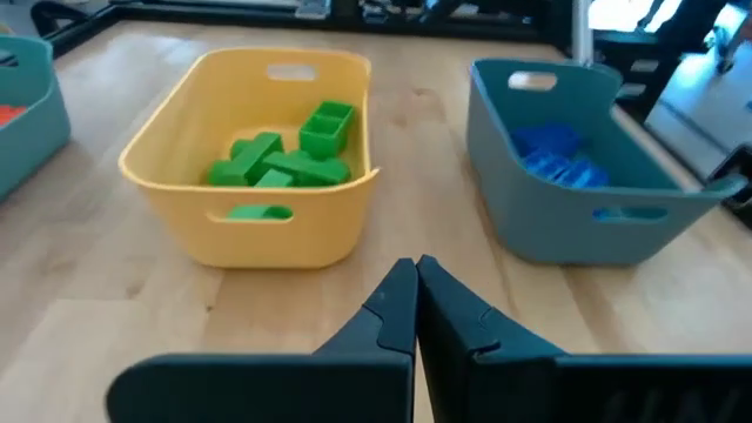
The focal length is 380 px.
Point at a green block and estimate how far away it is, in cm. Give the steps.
Position in the image: (324, 128)
Edge pixels: (304, 123), (346, 135)
Apparent size = sqrt((346 - 304)**2 + (135 - 123)**2) = 44 px
Real size ~ 3.8 cm
Depth = focal length * real size / apparent size = 380 * 3.8 / 44 = 32.8 cm
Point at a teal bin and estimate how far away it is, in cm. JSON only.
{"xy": [609, 225], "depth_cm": 23.8}
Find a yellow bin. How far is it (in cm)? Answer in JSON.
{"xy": [249, 92], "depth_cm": 35.2}
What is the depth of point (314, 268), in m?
0.25
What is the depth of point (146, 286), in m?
0.24
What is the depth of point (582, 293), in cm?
25.7
